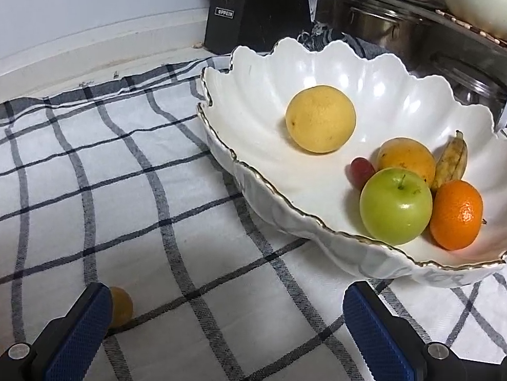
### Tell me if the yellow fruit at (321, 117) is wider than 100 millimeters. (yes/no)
No

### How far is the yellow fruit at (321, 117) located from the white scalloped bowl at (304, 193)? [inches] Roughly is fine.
Roughly 2 inches

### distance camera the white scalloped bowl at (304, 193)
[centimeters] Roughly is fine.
Roughly 23 centimeters

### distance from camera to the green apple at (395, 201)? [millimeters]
Roughly 168 millimeters

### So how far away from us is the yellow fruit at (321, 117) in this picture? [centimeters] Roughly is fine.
Roughly 23 centimeters

